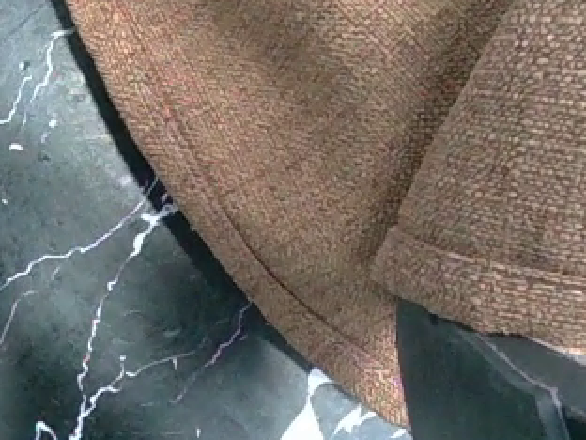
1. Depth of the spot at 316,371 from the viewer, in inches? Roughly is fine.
7
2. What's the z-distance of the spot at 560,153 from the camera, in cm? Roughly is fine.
12
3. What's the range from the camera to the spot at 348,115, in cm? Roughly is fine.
15
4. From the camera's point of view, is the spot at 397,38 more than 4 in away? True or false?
True.
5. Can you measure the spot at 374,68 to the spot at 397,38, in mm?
7
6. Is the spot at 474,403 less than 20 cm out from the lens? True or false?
True.
